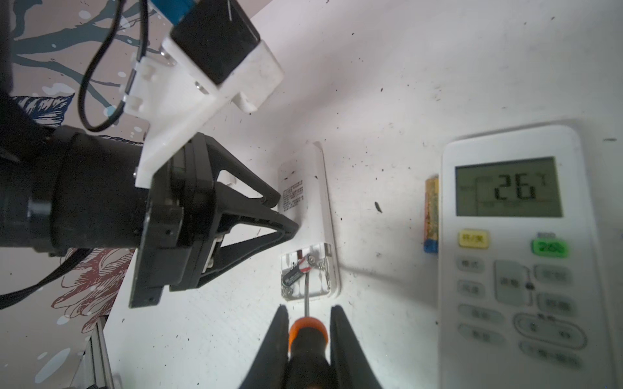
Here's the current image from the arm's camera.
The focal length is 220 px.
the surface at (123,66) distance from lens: 52.3 centimeters
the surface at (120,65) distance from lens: 51.9 centimeters
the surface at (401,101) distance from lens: 17.6 centimeters
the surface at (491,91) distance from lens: 13.7 centimeters
